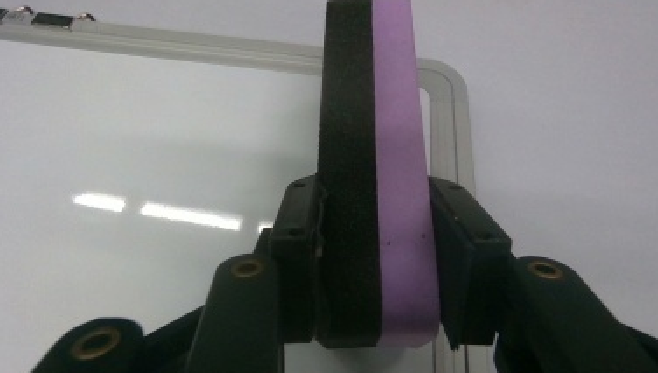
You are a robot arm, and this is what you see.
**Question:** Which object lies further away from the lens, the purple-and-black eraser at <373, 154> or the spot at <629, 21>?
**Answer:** spot at <629, 21>

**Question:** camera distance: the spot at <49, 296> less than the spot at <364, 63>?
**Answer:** No.

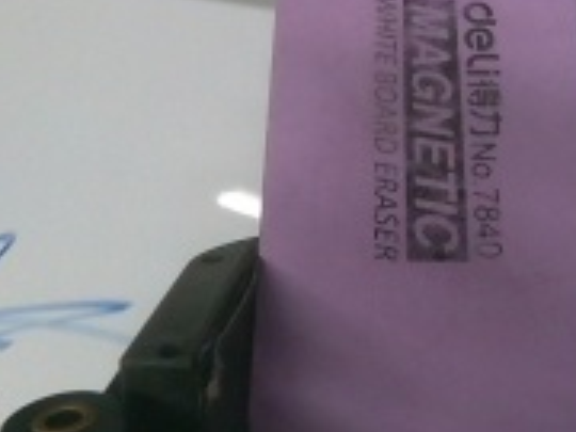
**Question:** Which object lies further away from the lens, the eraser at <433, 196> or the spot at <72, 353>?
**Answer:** spot at <72, 353>

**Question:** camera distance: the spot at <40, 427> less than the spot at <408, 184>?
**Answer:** Yes.

